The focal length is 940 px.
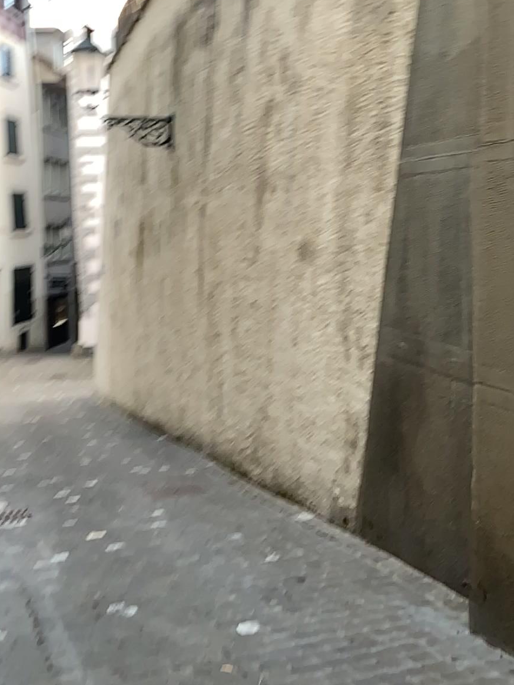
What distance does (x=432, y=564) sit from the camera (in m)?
4.29

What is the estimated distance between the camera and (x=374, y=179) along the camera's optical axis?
481 centimetres

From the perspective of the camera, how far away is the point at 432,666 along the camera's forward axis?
3486 mm

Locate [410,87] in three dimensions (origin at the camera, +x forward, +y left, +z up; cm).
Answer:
(430, -72, 119)

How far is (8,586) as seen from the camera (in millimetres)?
4938

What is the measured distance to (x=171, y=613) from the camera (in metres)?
4.34

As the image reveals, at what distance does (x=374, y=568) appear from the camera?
4734mm

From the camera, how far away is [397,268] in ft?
14.9

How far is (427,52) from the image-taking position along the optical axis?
4045mm

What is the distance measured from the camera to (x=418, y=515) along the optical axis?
442 cm

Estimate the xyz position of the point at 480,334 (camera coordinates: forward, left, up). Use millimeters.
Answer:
(3447, -816, 30)

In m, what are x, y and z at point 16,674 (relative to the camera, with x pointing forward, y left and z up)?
(3.76, 0.92, -1.27)
